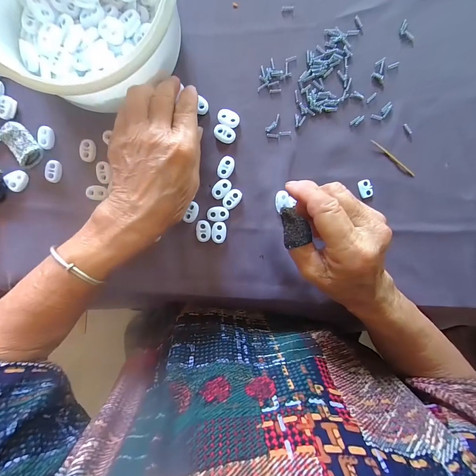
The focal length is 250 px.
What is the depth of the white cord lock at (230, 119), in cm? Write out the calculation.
Edge pixels: (217, 113), (239, 122)
True size ≈ 2.4 cm
Size in the image = √((239 - 217)² + (122 - 113)²) = 24 px
Distance = focal length · true size / size in the image = 250 · 2.4 / 24 = 25.0 cm
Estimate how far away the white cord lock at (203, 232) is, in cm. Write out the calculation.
Edge pixels: (203, 220), (203, 242)
True size ≈ 2.4 cm
Size in the image = 242 - 220 = 22 px
Distance = focal length · true size / size in the image = 250 · 2.4 / 22 = 27.3 cm
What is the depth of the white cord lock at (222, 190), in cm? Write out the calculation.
Edge pixels: (228, 180), (213, 197)
True size ≈ 2.4 cm
Size in the image = √((228 - 213)² + (197 - 180)²) = 23 px
Distance = focal length · true size / size in the image = 250 · 2.4 / 23 = 26.1 cm
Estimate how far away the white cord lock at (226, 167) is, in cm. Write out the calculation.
Edge pixels: (225, 156), (225, 178)
True size ≈ 2.4 cm
Size in the image = 178 - 156 = 22 px
Distance = focal length · true size / size in the image = 250 · 2.4 / 22 = 27.3 cm
